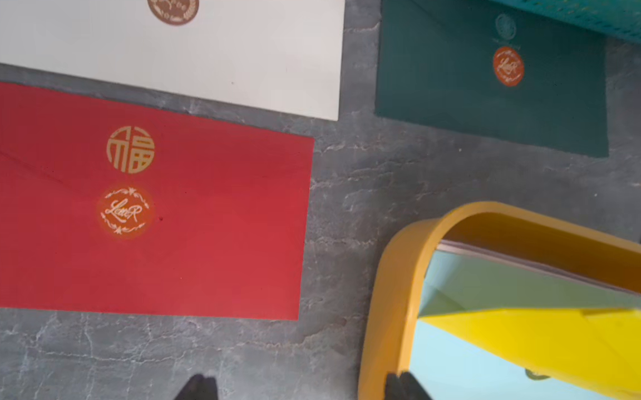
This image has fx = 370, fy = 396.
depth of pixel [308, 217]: 24.3 cm.
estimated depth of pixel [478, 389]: 25.5 cm.
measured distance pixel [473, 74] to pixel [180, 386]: 28.2 cm.
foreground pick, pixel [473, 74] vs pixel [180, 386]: Pixel [180, 386].
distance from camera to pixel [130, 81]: 20.8 cm.
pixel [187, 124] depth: 21.8 cm.
